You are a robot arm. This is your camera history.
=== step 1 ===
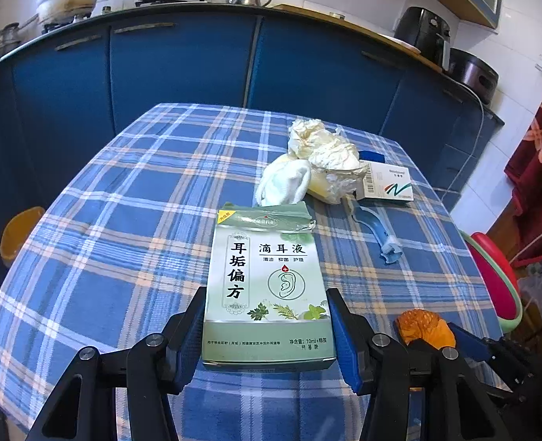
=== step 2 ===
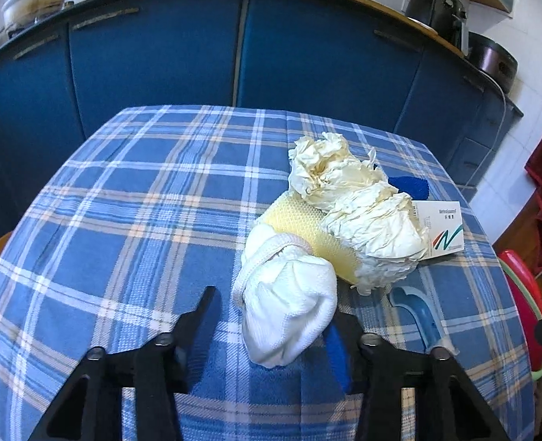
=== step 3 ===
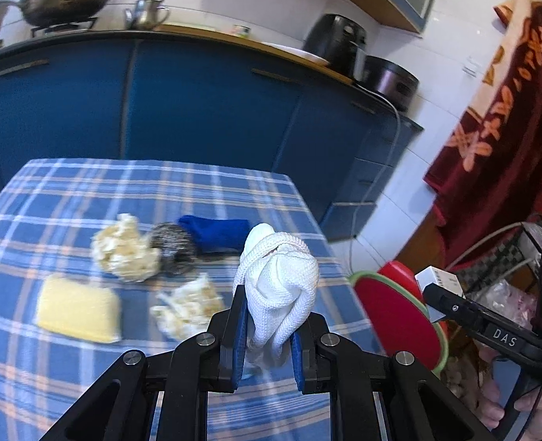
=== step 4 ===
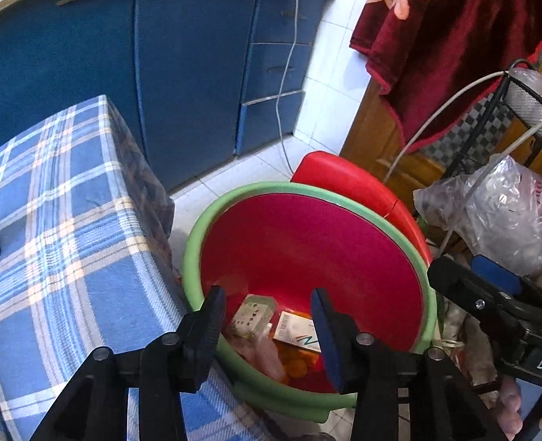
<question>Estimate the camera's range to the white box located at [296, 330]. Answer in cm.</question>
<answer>35.7 cm</answer>
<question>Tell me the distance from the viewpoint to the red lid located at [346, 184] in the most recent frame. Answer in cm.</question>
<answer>34.3 cm</answer>
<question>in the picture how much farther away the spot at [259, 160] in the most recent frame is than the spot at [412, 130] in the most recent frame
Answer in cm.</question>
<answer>40.0 cm</answer>
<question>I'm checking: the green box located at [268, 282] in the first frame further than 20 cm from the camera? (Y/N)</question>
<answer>N</answer>
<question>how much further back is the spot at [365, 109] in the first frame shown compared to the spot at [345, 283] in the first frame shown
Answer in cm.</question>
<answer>48.3 cm</answer>
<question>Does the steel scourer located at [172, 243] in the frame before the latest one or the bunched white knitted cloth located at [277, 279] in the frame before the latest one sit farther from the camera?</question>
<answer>the steel scourer</answer>
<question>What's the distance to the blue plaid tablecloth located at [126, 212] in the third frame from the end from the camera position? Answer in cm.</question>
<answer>18.1 cm</answer>
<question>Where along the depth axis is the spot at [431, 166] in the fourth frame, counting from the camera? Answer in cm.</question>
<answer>75.5 cm</answer>
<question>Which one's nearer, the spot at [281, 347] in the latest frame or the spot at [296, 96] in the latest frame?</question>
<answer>the spot at [281, 347] in the latest frame</answer>
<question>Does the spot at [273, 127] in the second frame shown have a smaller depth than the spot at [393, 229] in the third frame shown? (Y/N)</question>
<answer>Y</answer>
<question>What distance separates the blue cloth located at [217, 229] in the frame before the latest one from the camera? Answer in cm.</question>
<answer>26.2 cm</answer>
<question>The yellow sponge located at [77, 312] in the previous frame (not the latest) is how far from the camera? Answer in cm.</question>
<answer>14.6 cm</answer>
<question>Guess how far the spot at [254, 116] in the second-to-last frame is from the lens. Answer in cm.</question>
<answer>63.1 cm</answer>
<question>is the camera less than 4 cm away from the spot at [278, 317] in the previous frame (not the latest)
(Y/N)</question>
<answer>N</answer>
